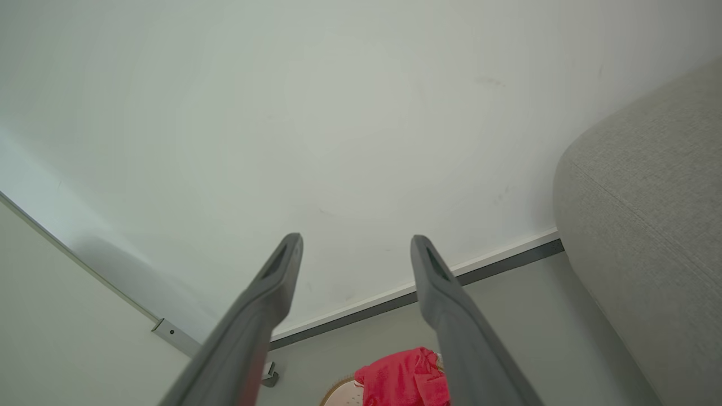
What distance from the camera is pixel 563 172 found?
0.389m

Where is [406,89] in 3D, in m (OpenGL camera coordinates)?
(0.086, 0.245, -0.501)

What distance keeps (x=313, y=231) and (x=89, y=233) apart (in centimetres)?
73.7

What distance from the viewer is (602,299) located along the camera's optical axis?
0.365m

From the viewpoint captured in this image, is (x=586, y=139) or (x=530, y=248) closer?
(x=586, y=139)

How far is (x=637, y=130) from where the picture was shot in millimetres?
300

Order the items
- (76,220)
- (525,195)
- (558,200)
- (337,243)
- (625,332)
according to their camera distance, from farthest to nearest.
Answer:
1. (76,220)
2. (337,243)
3. (525,195)
4. (558,200)
5. (625,332)

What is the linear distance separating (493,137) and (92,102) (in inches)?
33.92

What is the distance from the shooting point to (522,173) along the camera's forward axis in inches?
21.91

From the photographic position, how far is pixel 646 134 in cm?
28.6

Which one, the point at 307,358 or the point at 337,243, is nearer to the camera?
the point at 337,243

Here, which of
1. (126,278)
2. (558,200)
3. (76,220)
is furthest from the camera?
(126,278)

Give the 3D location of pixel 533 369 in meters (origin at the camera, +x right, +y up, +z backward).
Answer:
(0.324, -0.270, -0.496)

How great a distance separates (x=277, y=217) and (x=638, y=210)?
656 mm

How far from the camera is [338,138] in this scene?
22.40 inches

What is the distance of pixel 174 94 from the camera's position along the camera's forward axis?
0.561 metres

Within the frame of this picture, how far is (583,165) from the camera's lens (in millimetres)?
343

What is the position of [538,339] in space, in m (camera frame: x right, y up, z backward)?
(0.354, -0.230, -0.531)

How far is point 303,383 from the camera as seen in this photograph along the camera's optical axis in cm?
81.9

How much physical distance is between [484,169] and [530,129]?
0.106 metres

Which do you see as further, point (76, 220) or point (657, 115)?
point (76, 220)

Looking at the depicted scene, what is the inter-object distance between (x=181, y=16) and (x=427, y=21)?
0.434 metres

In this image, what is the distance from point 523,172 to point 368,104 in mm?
343
